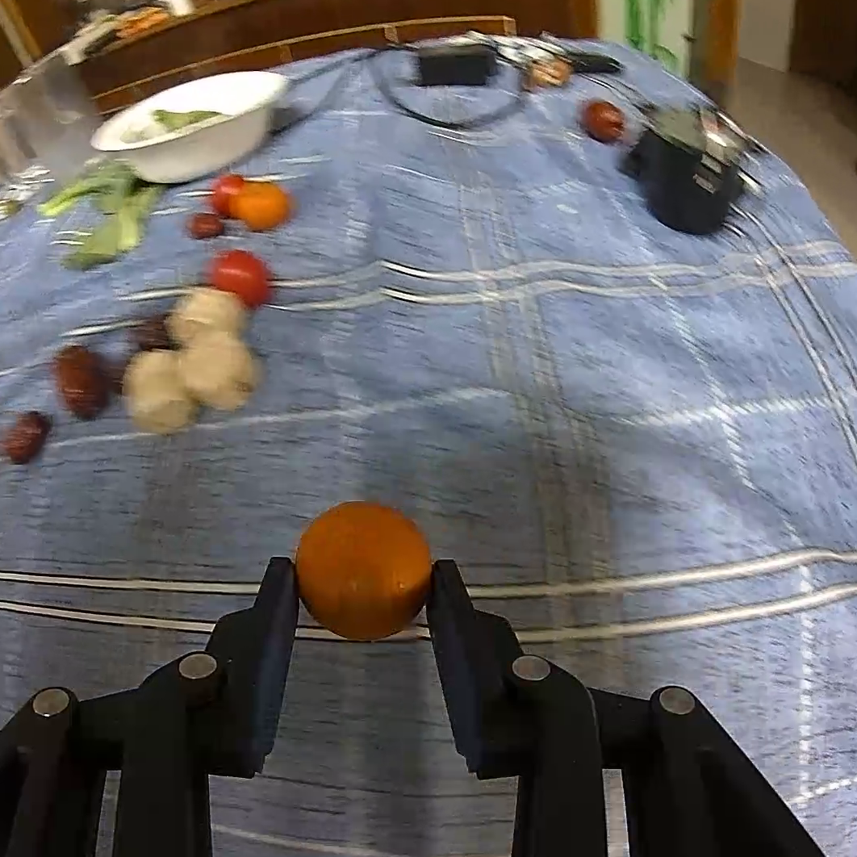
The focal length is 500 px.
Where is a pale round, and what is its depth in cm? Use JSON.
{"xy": [219, 369], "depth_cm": 19.4}
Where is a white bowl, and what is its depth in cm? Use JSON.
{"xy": [165, 157], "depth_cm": 28.8}
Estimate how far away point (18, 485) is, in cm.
21.4
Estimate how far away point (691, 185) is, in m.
0.181
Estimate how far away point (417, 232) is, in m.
0.227
